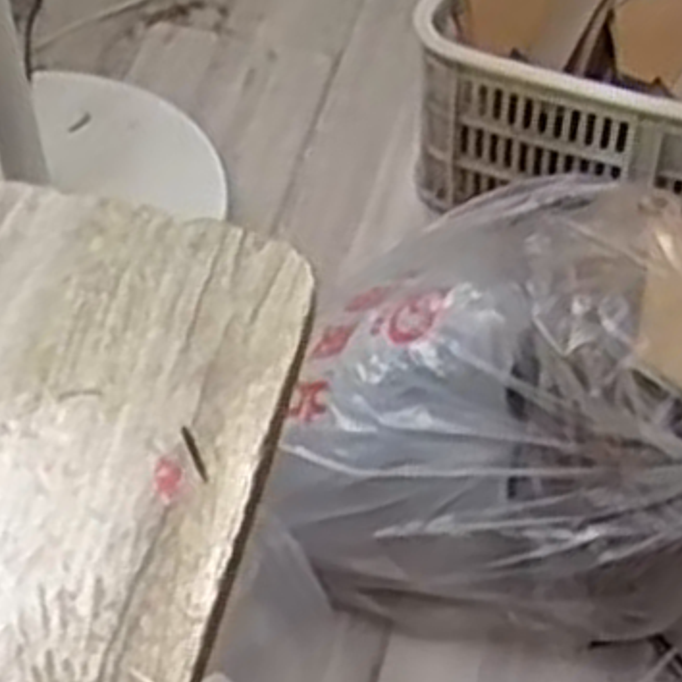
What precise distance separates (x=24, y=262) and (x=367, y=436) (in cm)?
41.4

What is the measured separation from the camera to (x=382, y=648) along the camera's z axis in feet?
3.645

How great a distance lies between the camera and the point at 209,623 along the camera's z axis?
520mm

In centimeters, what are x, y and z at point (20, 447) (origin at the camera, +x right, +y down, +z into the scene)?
(-12.3, 4.1, 57.1)

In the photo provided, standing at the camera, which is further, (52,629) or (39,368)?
(39,368)

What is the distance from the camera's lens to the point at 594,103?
1.223 metres

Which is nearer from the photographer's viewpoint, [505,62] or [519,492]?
[519,492]

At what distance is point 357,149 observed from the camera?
147.7 centimetres

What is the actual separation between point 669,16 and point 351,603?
57.8 centimetres

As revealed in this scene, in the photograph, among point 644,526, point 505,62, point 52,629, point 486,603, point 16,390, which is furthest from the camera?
point 505,62

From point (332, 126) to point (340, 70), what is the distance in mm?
84

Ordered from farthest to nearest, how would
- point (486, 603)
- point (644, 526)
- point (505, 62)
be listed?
point (505, 62), point (486, 603), point (644, 526)

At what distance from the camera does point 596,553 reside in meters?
0.989

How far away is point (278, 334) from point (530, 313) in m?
0.395

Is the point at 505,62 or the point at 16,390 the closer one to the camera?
the point at 16,390

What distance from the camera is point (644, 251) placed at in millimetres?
993

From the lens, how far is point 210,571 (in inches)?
21.03

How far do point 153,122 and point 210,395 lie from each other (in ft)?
2.899

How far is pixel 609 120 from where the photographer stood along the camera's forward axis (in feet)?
4.017

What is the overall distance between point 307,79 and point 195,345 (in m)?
0.970

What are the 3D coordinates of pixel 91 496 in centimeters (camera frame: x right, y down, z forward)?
(-9.3, 5.8, 55.5)

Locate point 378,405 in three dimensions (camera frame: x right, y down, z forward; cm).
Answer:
(2.6, 4.5, 100.1)

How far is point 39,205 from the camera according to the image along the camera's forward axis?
652mm
